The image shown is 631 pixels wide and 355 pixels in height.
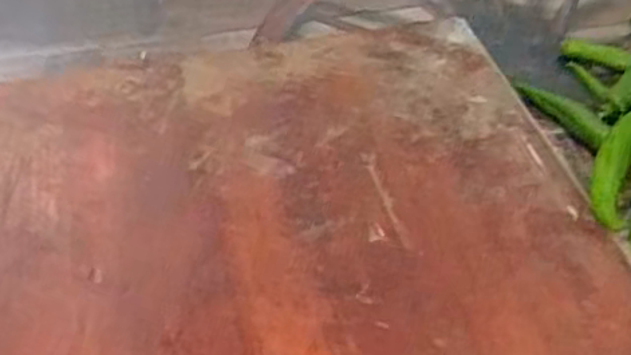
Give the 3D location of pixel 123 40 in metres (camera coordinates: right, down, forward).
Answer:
(-0.157, -0.112, 0.655)

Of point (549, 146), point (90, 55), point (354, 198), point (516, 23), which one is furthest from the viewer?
point (516, 23)

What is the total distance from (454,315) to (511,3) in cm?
39.2

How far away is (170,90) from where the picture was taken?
60.3 centimetres

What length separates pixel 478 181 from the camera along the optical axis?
544 millimetres

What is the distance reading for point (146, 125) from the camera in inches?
22.54

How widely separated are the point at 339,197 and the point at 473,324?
126 mm

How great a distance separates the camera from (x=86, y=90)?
60.2 centimetres

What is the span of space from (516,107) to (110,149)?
11.99 inches

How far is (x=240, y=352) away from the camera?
0.435 meters

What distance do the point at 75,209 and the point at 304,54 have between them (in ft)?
0.780

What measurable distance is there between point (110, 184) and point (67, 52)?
17.5 cm

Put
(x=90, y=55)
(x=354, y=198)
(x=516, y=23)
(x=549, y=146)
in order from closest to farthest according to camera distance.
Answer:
(x=354, y=198), (x=549, y=146), (x=90, y=55), (x=516, y=23)

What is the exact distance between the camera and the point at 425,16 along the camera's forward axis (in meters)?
0.700

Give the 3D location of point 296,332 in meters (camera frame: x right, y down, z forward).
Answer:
(-0.011, 0.089, 0.449)

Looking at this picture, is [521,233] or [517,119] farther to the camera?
[517,119]

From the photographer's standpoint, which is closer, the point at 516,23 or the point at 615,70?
the point at 615,70

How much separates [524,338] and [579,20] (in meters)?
0.394

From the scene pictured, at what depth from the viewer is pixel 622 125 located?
0.527 m

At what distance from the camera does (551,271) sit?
1.590ft

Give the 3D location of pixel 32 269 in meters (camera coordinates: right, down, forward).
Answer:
(-0.169, 0.056, 0.472)

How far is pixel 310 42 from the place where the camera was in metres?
0.665

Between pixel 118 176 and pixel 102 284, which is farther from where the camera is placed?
pixel 118 176
